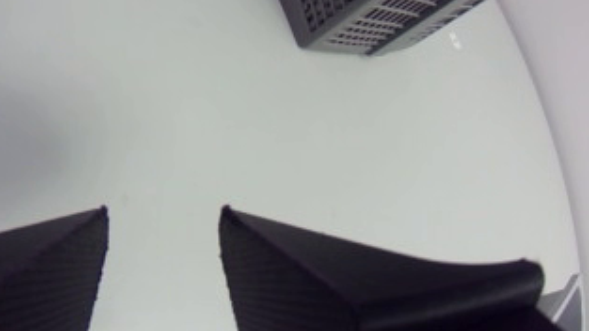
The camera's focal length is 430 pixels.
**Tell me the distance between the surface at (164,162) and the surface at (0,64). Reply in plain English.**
I get 92 millimetres.

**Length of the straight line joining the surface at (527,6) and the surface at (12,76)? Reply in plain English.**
About 720 millimetres, straight-line.

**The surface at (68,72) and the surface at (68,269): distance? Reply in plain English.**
I'd say 135 millimetres.

